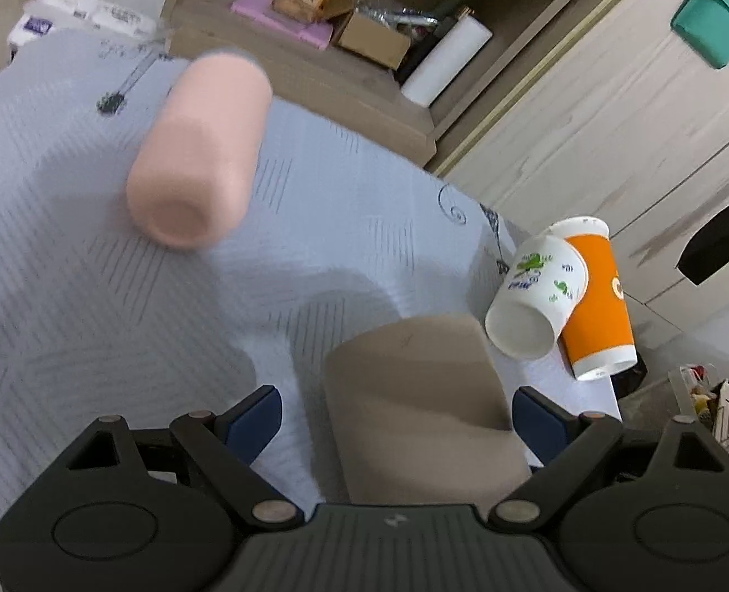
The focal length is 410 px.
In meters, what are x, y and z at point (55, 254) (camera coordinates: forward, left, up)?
(0.154, 0.146, 0.019)

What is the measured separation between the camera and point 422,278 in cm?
28.5

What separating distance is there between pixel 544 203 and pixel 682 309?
0.759m

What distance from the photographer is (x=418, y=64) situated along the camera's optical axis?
2.033ft

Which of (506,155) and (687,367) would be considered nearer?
(506,155)

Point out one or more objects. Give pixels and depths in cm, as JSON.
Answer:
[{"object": "taupe cup", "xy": [421, 413], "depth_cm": 14.7}, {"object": "grey patterned bedspread", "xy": [55, 284], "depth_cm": 14.8}, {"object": "pink cup", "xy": [200, 155], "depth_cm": 15.9}, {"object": "white paper cup", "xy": [538, 302], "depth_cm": 26.0}, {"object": "orange paper cup", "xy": [599, 307], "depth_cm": 31.3}]

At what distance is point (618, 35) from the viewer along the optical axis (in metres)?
0.403

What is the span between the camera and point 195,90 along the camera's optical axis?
17.6cm

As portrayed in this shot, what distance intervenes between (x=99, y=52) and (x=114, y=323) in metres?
0.222

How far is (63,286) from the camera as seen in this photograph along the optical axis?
0.494ft

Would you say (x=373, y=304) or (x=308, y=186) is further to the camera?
(x=308, y=186)

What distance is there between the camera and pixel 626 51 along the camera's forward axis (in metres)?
0.420

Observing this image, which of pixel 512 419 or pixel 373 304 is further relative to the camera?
pixel 373 304

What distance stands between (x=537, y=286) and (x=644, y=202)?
0.588 m

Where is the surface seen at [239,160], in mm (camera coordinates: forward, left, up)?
(175, 57, 61)

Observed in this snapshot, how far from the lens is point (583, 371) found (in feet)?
1.038

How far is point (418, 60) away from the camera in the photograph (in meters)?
0.623

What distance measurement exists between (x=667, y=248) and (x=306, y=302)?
896mm
